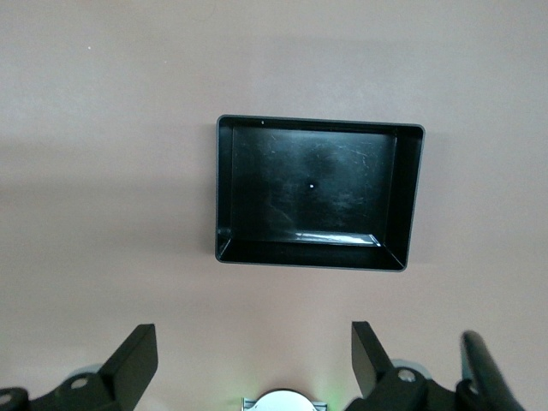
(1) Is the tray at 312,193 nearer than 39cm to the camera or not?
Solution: nope
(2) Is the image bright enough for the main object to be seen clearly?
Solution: Yes, the lighting is sufficient for the main object to be seen clearly.
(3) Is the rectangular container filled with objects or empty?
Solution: The rectangular container appears to be empty.
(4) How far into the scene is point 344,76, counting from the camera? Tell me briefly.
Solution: Its depth is about 58.2cm.
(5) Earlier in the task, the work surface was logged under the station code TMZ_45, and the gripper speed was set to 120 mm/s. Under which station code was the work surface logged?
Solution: TMZ_45
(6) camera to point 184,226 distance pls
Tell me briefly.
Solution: The camera is 65.4cm from point 184,226.
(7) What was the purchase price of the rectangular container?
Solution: The purchase price cannot be determined from the photograph.
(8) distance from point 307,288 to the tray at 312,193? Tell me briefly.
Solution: It's about 19.5cm.
